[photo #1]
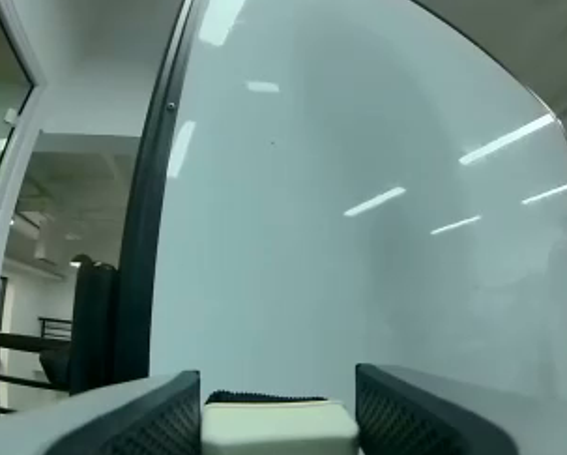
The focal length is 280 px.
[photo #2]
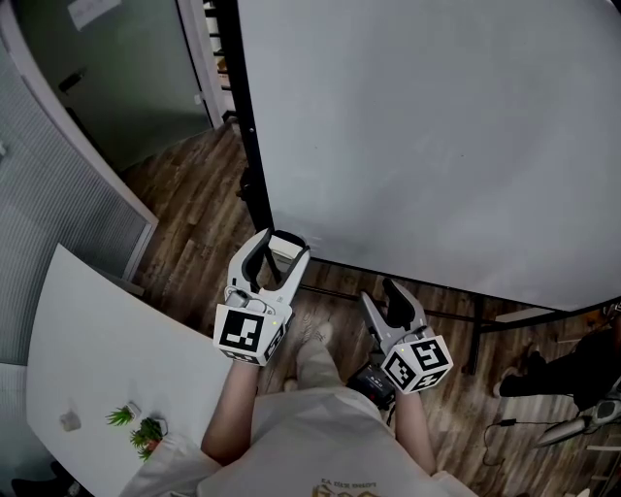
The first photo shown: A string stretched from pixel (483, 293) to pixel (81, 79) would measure 215.2 cm.
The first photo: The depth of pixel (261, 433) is 7.0 cm.
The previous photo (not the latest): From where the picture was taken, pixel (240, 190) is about 18.5 cm away.
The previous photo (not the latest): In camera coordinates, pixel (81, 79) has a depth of 143.9 cm.
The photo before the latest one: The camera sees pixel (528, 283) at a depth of 30.9 cm.
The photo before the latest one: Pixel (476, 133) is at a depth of 35.8 cm.
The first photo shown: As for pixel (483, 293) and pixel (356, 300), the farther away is pixel (483, 293).
